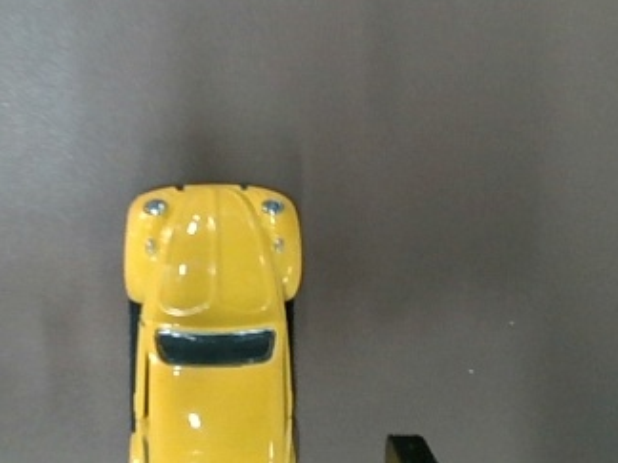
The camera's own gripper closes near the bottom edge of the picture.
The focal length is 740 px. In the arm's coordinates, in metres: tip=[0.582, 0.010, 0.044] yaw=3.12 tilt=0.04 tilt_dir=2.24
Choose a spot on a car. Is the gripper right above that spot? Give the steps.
Car: at (212, 248)
Spot straight below the gripper: (171, 414)
Offset right in the picture ≈ 0.011 m
Offset up in the picture ≈ 0.039 m
Picture right, in the arm's axes = (cos(yaw), sin(yaw)) = (cos(3.12), sin(3.12)) = (-1.000, 0.022)
Picture up, in the arm's axes = (-sin(yaw), cos(yaw)) = (-0.022, -1.000)
Move = offset right * picture right + offset up * picture up = 0.011 * (-1.000, 0.022) + 0.039 * (-0.022, -1.000) = (-0.012, -0.039) m
Goal = tip + move = (0.582, 0.010) + (-0.012, -0.039) = (0.570, -0.029) m
Distance to move = sqrt((-0.012)^2 + (-0.039)^2) = 0.041 m
Lined up (within 0.02 m)? 0.041 >= 0.02, so no
